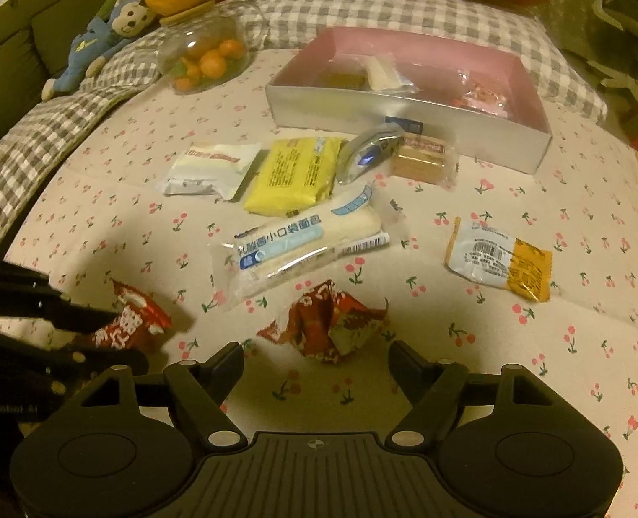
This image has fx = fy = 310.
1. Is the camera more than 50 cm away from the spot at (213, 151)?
no
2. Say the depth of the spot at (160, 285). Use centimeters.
The camera is 21 cm from the spot at (160, 285).
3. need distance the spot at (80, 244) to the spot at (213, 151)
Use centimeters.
Close to 17 cm.
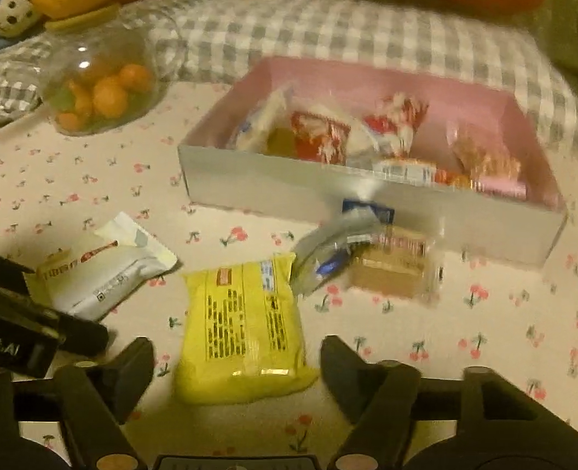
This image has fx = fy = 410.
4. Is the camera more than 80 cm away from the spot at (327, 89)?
no
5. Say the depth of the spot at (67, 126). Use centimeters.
The camera is 37 cm from the spot at (67, 126).
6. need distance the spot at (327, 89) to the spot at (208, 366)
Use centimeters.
Close to 31 cm.
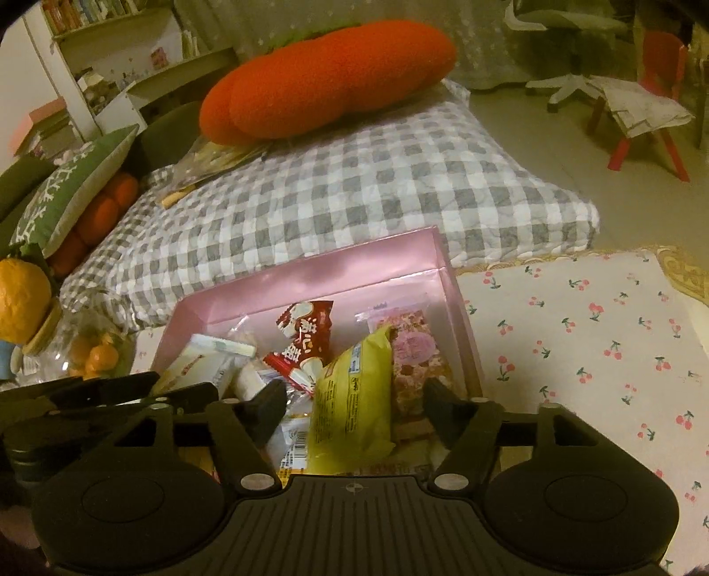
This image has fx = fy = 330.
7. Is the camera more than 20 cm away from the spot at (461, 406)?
no
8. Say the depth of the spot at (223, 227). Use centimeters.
The camera is 31 cm from the spot at (223, 227).
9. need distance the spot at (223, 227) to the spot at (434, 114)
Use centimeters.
Close to 28 cm.
